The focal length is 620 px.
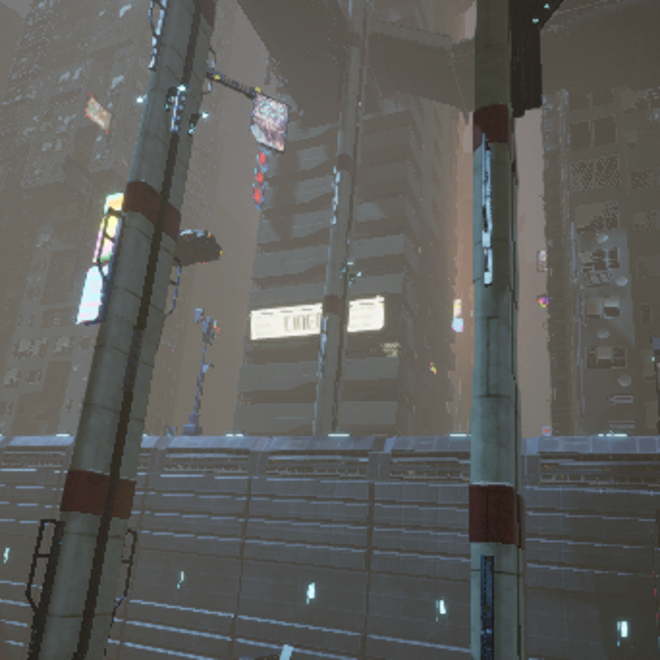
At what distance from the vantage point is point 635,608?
21203 mm

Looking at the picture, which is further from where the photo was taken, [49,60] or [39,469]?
[49,60]

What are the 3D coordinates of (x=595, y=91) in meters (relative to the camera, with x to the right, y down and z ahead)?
(16.54, -14.83, 40.80)

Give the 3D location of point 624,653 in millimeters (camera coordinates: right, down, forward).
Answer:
(9868, 10980, 20845)

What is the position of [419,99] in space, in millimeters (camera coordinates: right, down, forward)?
(6949, -18159, 50763)

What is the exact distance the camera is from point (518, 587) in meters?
12.4

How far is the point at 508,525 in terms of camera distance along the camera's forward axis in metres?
11.8

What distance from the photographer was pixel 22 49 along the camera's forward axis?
73.5m

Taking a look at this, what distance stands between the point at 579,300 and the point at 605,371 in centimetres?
453

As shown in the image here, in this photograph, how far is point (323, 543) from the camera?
2590cm

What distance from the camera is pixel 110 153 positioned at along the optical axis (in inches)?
2343

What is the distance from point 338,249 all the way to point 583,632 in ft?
70.7

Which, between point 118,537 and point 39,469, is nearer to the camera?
point 118,537

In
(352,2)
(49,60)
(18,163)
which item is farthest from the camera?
(49,60)

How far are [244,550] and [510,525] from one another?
59.4 ft

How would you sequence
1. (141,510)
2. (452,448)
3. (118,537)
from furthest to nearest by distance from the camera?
(141,510), (452,448), (118,537)

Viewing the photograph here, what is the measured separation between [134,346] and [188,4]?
41.7ft

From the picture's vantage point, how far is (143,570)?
28.9m

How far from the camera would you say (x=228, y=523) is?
27.9 meters

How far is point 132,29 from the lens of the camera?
6782 centimetres

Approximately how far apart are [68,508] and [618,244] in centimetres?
3341

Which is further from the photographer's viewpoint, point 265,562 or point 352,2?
point 352,2

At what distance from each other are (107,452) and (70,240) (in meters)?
51.1
